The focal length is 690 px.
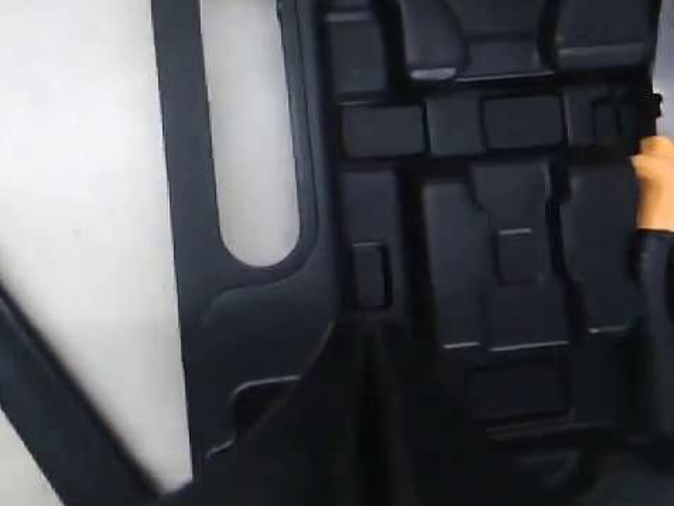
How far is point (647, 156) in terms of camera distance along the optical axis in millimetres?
218

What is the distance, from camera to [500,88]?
21.6 cm

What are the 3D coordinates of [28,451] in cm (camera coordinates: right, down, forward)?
(-9.3, 5.9, 21.9)

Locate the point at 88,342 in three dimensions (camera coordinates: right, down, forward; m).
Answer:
(-0.079, 0.028, 0.228)

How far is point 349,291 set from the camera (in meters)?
0.209

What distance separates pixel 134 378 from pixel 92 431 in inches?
0.77

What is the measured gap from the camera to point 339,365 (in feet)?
0.323

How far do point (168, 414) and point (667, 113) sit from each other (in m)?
0.187

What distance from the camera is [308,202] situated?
206 millimetres

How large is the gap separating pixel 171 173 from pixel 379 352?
0.389ft

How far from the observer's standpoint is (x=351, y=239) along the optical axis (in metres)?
0.209

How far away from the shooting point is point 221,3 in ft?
0.745

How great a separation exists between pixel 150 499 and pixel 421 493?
17.9 centimetres

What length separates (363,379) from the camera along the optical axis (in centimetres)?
9.7

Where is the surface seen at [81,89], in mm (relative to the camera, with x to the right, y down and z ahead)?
(-83, -53, 224)

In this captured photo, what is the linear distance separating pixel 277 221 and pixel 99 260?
58mm

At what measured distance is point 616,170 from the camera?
21.5cm

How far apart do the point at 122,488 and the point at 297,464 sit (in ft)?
0.550
